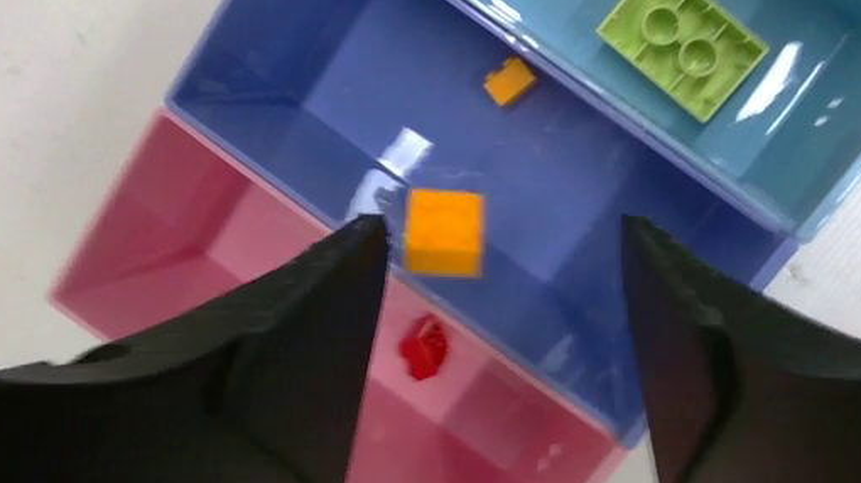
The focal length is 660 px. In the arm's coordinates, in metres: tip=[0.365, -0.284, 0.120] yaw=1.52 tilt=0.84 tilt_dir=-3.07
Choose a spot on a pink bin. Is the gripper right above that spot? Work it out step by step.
Pink bin: pixel (473, 460)
Going straight down, the gripper lands at: (545, 185)
Error right in the picture ≈ -0.028 m
Error up in the picture ≈ -0.110 m
Picture right, in the arm's axes = (cos(yaw), sin(yaw)) = (cos(1.52), sin(1.52)) = (0.051, 0.999)
Picture up, in the arm's axes = (-sin(yaw), cos(yaw)) = (-0.999, 0.051)
Move = error right × picture right + error up × picture up = -0.028 × (0.051, 0.999) + (-0.110) × (-0.999, 0.051) = (0.108, -0.034) m
Target = tip + move = (0.365, -0.284) + (0.108, -0.034) = (0.473, -0.318) m
Length of the move = √(0.108² + (-0.034)²) = 0.113 m
Lined up (within 0.02 m)? 0.113 ≥ 0.02, so no
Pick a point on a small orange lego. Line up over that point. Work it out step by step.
Small orange lego: pixel (514, 80)
Going straight down, the gripper lands at: (545, 185)
Error right in the picture ≈ -0.009 m
Error up in the picture ≈ 0.039 m
Picture right, in the arm's axes = (cos(yaw), sin(yaw)) = (cos(1.52), sin(1.52)) = (0.051, 0.999)
Picture up, in the arm's axes = (-sin(yaw), cos(yaw)) = (-0.999, 0.051)
Move = error right × picture right + error up × picture up = -0.009 × (0.051, 0.999) + 0.039 × (-0.999, 0.051) = (-0.039, -0.007) m
Target = tip + move = (0.365, -0.284) + (-0.039, -0.007) = (0.326, -0.291) m
Length of the move = √((-0.039)² + (-0.007)²) = 0.040 m
Lined up already (within 0.02 m)? 0.040 ≥ 0.02, so no
